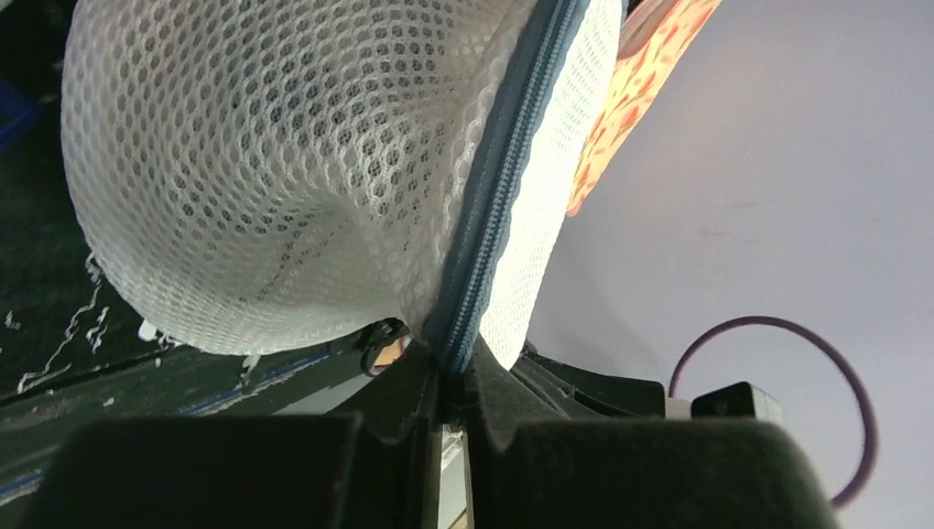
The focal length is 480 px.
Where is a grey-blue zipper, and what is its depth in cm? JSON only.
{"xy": [536, 61], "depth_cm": 10.2}
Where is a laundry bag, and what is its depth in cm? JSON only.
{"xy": [322, 148], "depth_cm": 12.3}
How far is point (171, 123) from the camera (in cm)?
12.7
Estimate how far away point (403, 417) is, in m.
0.073
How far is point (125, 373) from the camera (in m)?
0.247
